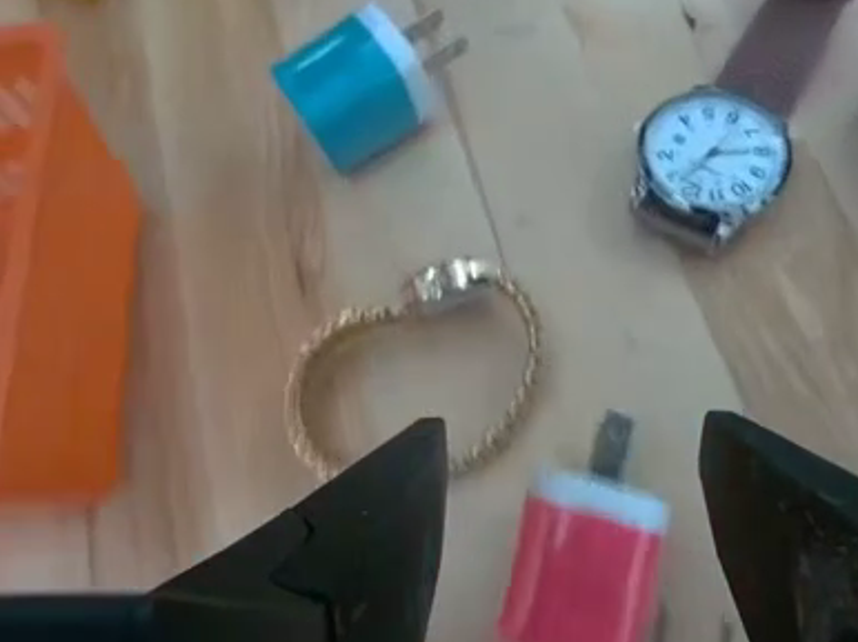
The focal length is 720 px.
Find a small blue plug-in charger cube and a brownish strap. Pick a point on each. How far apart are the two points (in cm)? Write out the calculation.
Small blue plug-in charger cube: pixel (356, 92), depth ~ 18.6 cm
Brownish strap: pixel (781, 49), depth ~ 20.3 cm
Difference in the image plane ~ 11.8 cm
Depth difference = 20.3 - 18.6 = 1.7 cm
Straight-line distance = sqrt(difference in the image plane**2 + depth difference**2) = sqrt(11.8**2 + 1.7**2) = 11.9 cm
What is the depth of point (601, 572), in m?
0.137
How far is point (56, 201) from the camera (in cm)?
15.6
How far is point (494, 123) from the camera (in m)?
0.210
